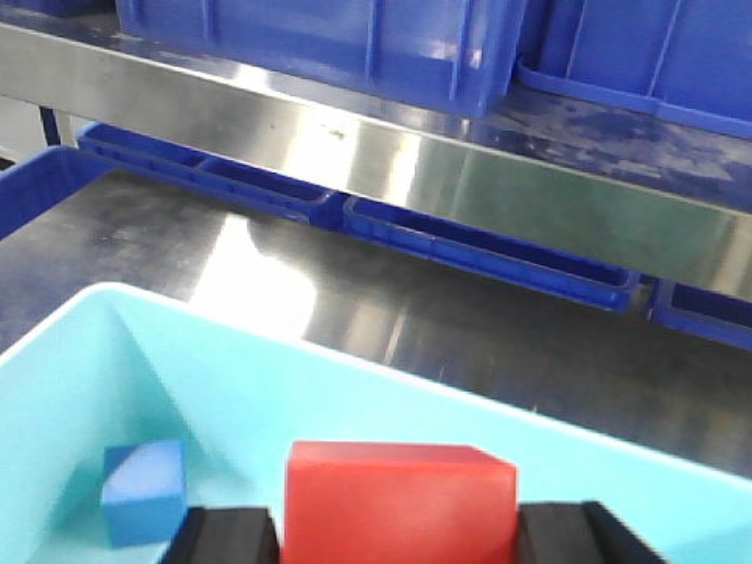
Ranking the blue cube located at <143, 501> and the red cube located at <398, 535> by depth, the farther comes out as the blue cube.
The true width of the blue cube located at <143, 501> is 3.5 centimetres.
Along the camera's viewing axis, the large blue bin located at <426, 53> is 54.8 centimetres out.
